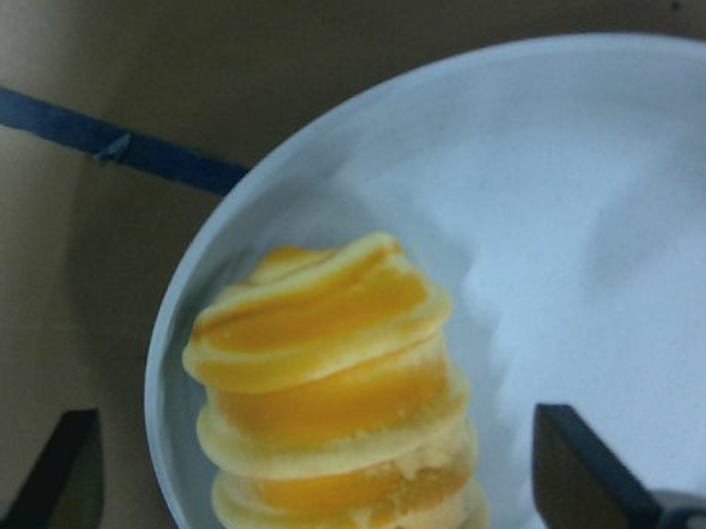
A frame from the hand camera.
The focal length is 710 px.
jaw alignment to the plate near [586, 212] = Right: 7 cm, up: 4 cm
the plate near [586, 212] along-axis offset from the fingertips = 2 cm
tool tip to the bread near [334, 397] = 1 cm
